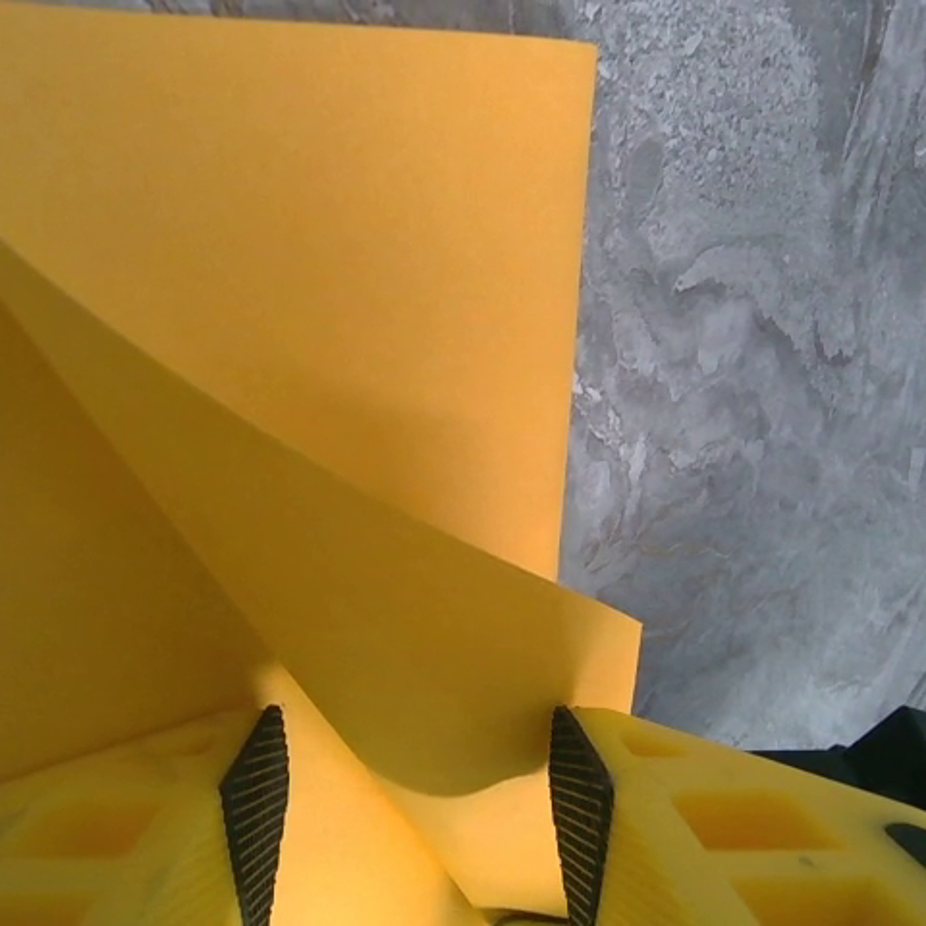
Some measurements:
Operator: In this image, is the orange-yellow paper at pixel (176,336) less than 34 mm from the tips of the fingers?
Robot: No.
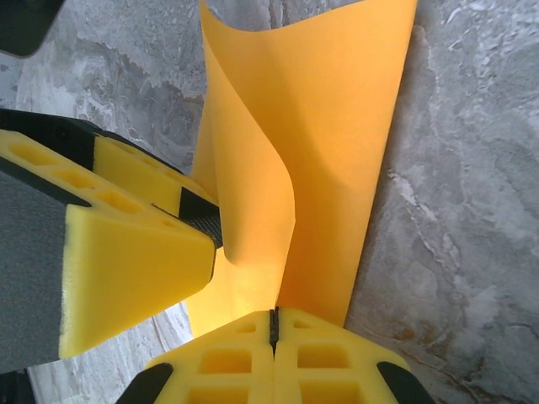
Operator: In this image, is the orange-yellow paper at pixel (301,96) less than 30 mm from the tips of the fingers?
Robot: No.
